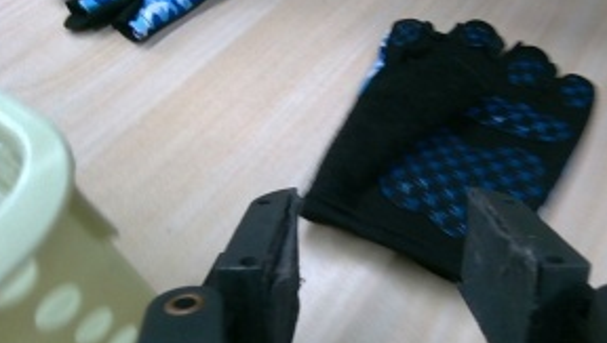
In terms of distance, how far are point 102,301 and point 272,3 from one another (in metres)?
0.175

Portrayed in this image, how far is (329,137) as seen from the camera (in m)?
0.182

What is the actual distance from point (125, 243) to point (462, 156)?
0.121 meters

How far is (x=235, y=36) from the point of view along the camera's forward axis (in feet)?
0.732

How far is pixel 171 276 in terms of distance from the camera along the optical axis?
6.10 inches

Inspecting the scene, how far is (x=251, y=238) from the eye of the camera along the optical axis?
8.3cm

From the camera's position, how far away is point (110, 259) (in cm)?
10.4

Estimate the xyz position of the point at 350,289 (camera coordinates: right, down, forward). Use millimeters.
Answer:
(16, 38, 146)

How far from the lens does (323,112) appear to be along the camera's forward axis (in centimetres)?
19.0

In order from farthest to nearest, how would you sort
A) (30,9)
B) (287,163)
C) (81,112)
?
(30,9)
(81,112)
(287,163)

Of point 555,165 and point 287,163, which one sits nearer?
point 555,165

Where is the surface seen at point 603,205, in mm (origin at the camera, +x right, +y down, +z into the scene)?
(106, 12, 152)

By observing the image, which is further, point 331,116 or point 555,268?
point 331,116

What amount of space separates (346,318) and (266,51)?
0.423 ft

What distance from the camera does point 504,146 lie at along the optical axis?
6.21 inches

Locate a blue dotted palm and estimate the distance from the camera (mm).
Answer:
(456,146), 161 mm

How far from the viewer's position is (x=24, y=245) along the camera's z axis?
0.069m
